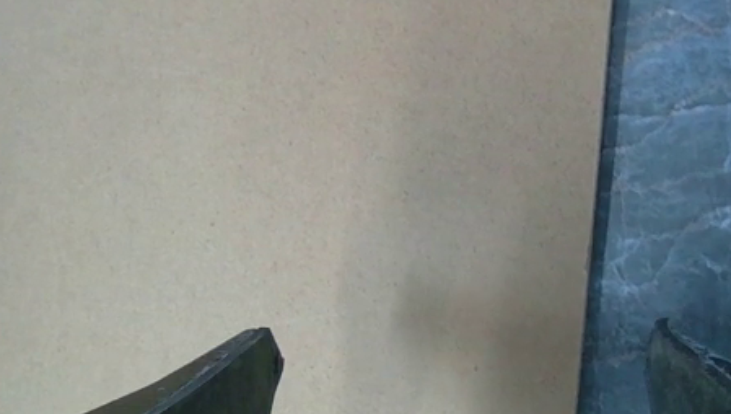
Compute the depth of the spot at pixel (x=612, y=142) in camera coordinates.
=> ~5.9 in
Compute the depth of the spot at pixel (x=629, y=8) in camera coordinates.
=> ~5.8 in
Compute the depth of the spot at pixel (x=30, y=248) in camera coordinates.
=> ~10.4 in
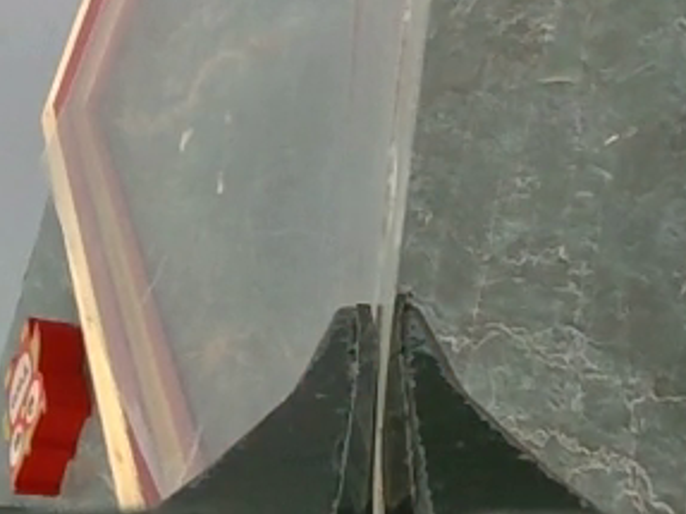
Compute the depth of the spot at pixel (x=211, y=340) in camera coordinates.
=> ~12.8 in
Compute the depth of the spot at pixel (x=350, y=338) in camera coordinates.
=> ~5.0 in
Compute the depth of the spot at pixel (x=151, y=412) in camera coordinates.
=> ~13.0 in
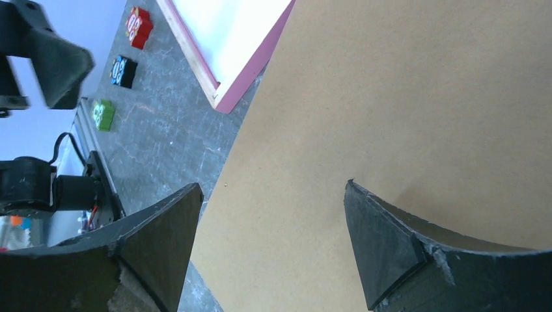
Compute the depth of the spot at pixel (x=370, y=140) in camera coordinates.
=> ~7.7 in
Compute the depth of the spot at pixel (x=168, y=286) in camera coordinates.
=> ~4.1 in
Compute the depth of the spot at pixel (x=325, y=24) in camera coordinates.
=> ~8.8 in
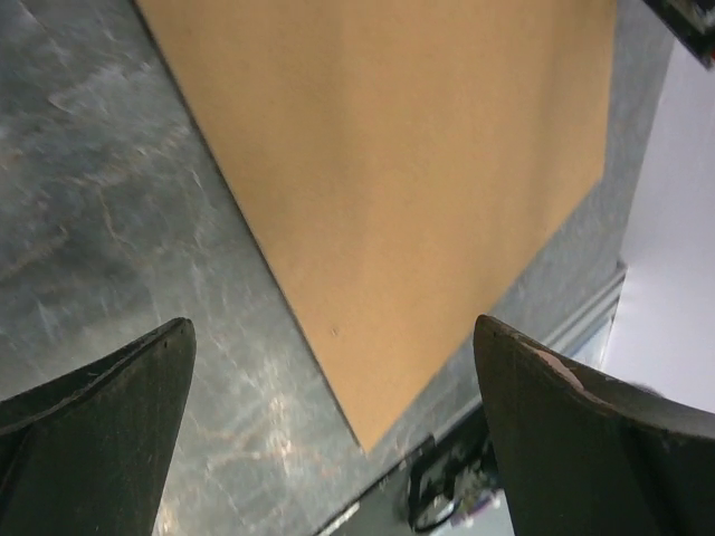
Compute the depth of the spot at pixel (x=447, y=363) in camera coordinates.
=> ~12.8 in
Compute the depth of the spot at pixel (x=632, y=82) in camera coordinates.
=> ~16.0 in
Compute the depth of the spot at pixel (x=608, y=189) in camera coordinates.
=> ~17.7 in
